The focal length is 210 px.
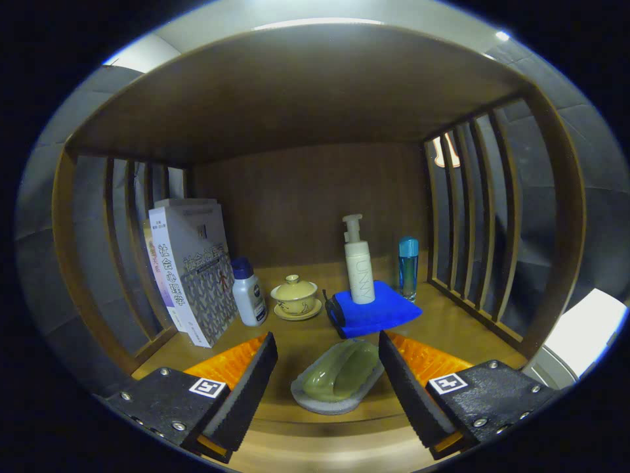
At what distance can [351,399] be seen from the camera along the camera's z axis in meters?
0.143

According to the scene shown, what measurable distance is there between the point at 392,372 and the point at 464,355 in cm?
18.9

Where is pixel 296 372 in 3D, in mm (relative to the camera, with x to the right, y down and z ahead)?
(-25, 192, 217)

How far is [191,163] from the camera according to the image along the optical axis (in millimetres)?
387

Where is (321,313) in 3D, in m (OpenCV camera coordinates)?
(0.012, 0.161, 0.369)

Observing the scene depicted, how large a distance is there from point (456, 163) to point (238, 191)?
0.424m

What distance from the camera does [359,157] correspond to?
0.409 metres

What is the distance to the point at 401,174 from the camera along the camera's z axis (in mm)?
410

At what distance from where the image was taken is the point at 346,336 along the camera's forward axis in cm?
28.0

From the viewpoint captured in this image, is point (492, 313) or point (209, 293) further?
point (209, 293)

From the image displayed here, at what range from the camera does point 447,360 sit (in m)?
0.079

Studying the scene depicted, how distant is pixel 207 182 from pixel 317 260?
12.50 inches

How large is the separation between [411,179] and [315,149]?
0.697 ft

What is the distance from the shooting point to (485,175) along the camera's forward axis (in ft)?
0.692

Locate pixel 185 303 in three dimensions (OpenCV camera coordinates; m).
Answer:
(-0.180, 0.102, 0.244)

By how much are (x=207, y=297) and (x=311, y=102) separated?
34.7 cm

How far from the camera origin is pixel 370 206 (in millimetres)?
426

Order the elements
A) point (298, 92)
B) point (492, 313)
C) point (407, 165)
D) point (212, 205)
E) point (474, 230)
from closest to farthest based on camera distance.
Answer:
1. point (298, 92)
2. point (492, 313)
3. point (474, 230)
4. point (212, 205)
5. point (407, 165)

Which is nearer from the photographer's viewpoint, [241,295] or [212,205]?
[241,295]

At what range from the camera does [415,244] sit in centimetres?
33.5

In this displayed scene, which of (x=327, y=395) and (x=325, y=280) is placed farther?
(x=325, y=280)

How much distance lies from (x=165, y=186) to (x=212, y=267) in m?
0.205

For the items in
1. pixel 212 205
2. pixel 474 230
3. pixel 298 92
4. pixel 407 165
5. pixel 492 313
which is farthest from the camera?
pixel 407 165
